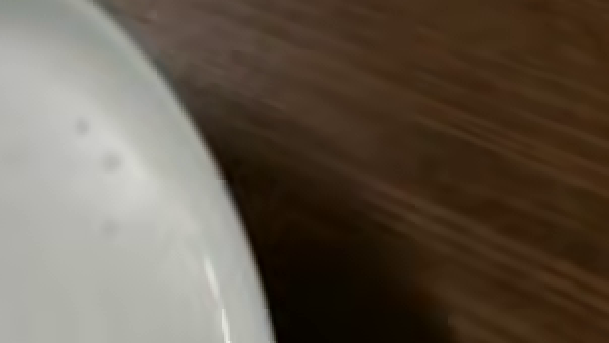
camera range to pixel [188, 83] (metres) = 0.140
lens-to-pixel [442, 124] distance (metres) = 0.125
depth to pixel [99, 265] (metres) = 0.116
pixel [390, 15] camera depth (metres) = 0.133
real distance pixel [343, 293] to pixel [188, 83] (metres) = 0.056
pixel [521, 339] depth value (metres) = 0.113
